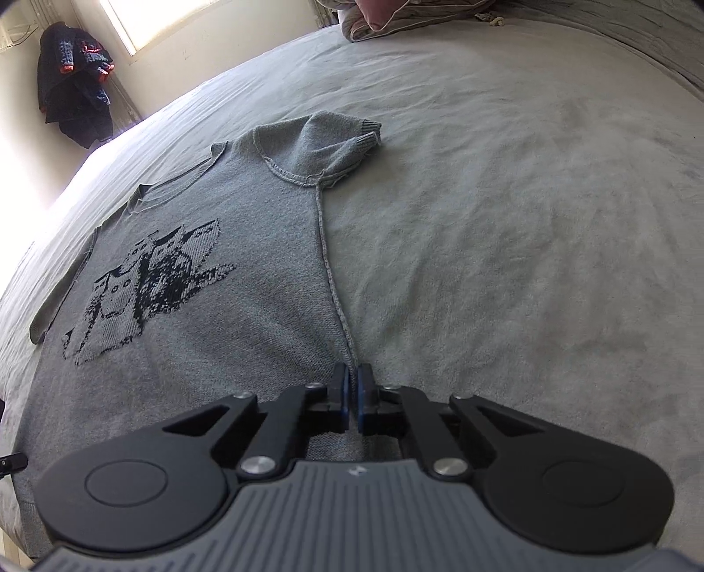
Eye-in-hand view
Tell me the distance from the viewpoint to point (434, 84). Roughly 359 millimetres from the viewpoint.
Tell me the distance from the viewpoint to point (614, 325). Roughly 134 millimetres from the viewpoint.
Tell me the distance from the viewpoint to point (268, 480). Roughly 52 millimetres from the viewpoint.
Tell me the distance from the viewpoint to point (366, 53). Roughly 553 millimetres from the viewpoint.
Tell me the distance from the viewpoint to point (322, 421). Roughly 91 millimetres from the viewpoint.
